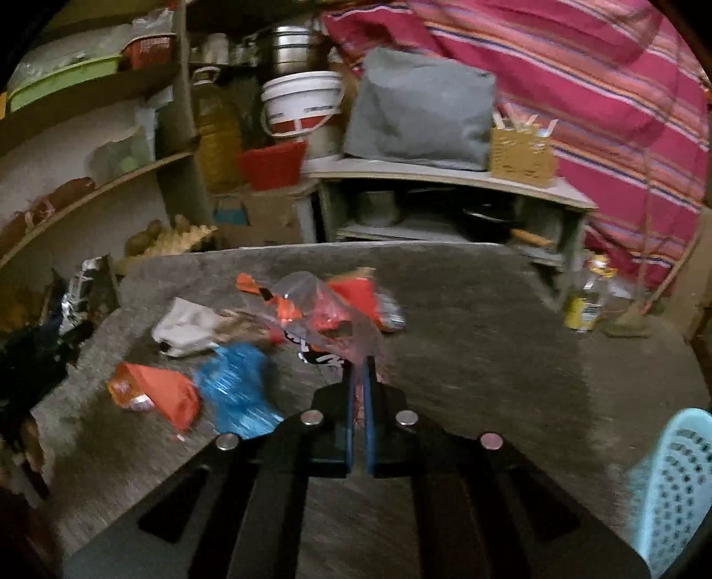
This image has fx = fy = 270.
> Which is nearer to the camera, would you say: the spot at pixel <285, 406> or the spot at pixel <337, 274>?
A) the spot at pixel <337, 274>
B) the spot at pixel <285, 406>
B)
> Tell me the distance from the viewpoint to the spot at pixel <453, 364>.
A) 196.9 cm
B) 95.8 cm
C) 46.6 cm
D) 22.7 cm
D)
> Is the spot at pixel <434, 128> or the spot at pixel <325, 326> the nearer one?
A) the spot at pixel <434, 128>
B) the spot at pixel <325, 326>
B)
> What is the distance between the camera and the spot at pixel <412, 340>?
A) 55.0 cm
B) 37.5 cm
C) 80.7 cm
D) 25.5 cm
D)
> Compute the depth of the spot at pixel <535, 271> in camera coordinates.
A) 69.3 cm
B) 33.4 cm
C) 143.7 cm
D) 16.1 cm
B)
